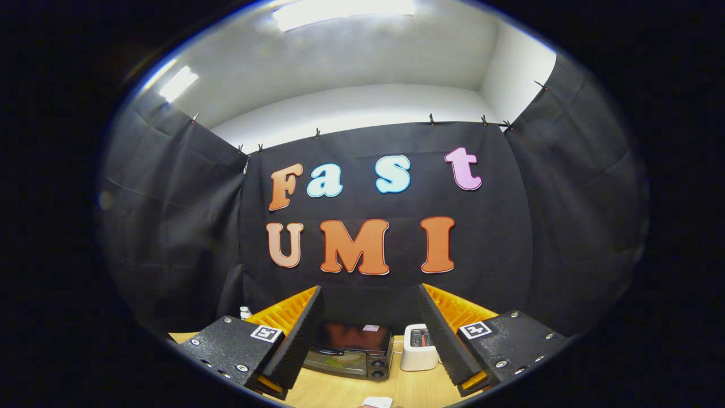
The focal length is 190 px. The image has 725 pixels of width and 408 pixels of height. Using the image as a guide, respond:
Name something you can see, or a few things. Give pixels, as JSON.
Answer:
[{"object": "wooden table", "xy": [340, 390]}, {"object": "small white appliance", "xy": [419, 348]}]

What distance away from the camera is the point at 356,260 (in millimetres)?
849

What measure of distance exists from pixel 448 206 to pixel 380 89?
2.012 meters

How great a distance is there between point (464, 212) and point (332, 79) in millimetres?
2336

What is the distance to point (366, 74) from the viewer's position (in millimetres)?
1689

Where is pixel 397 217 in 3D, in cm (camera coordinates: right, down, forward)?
(13.5, 3.1, 86.7)

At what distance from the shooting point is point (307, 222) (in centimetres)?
97.1

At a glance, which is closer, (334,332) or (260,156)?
(334,332)

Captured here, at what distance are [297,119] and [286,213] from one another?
5.230ft

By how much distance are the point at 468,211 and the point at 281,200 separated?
1054 mm

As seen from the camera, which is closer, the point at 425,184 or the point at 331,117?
the point at 425,184

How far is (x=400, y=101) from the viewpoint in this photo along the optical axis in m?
1.735

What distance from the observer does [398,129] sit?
103.6 centimetres

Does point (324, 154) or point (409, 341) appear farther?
point (324, 154)

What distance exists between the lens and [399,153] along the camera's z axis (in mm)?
974

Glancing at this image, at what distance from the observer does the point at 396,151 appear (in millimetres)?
984

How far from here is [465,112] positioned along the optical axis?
158.3 centimetres

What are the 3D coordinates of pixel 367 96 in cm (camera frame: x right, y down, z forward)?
(-1.6, -159.9, 183.2)
